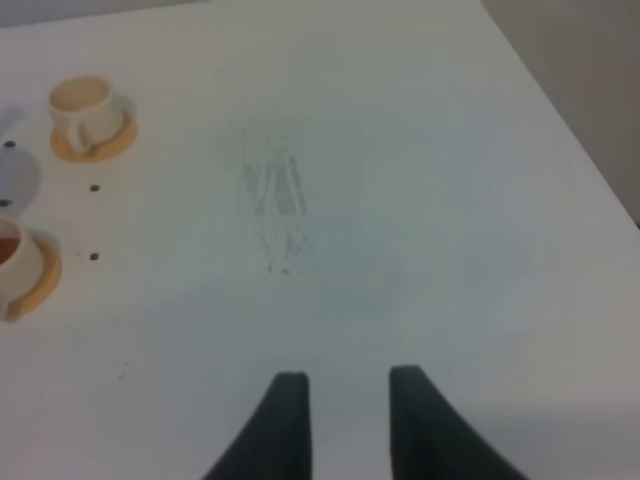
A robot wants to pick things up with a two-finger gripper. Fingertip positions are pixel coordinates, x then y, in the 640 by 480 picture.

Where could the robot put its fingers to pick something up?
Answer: [[43, 135], [135, 106]]

